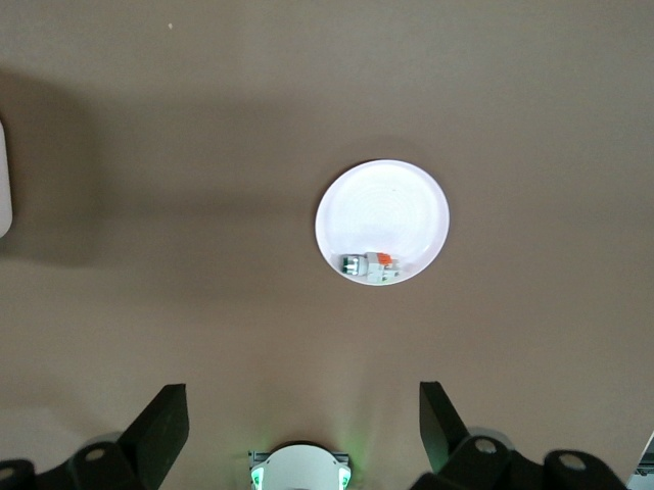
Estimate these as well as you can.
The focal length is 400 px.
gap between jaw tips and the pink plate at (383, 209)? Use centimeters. I estimate 41.3 cm.
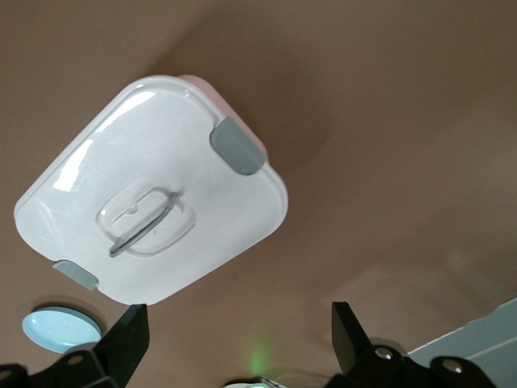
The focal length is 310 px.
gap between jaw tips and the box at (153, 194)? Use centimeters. I estimate 24.6 cm.
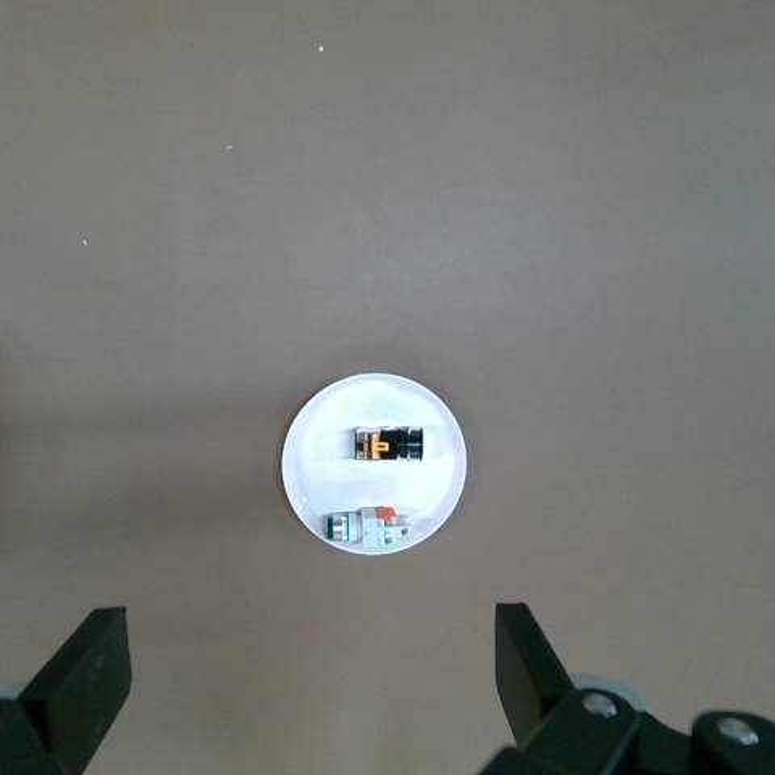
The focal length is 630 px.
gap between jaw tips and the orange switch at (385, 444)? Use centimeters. I estimate 43.9 cm.
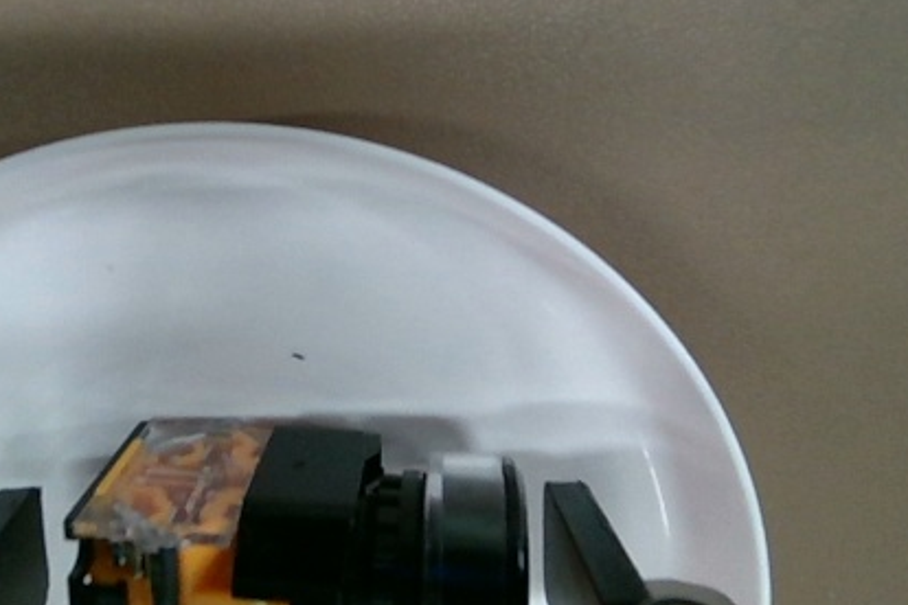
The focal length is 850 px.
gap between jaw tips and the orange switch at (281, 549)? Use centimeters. I estimate 4.4 cm.
